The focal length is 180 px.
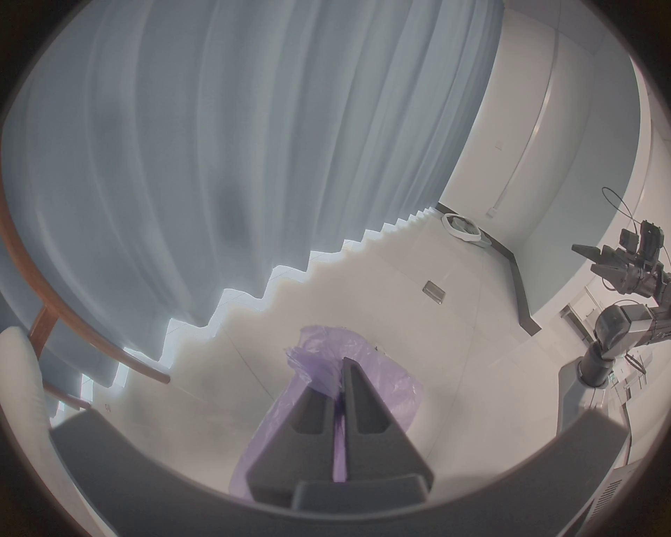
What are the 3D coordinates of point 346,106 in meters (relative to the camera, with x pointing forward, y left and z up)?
(0.435, -0.033, 0.496)

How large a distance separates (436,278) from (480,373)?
0.538 meters

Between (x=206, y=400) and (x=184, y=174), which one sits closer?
(x=184, y=174)

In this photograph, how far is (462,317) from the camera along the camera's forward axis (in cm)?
76.6

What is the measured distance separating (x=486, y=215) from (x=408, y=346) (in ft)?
6.015

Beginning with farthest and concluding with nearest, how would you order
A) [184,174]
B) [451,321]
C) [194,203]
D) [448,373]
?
[451,321]
[448,373]
[194,203]
[184,174]

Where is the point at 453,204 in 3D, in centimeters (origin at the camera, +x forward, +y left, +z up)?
(171.2, -129.9, 71.3)

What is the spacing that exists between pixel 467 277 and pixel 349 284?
85.4 centimetres

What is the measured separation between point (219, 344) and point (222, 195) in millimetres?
422

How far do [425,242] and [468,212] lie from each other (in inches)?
39.15

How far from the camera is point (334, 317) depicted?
636mm

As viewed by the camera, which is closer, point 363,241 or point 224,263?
point 224,263

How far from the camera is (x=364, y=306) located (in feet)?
2.302

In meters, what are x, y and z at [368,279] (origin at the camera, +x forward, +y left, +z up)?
(0.821, -0.152, -0.044)

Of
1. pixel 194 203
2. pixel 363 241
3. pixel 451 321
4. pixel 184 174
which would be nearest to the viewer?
pixel 184 174

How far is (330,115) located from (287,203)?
28.3 cm

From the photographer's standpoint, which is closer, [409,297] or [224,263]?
[224,263]

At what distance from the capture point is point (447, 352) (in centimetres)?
61.3

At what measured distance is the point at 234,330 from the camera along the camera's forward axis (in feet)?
1.684

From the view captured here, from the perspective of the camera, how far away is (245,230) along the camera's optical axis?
1.329 ft

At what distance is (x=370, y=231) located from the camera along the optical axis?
1.140m

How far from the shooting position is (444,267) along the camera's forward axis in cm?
104.7

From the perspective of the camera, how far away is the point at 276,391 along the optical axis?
42.3cm
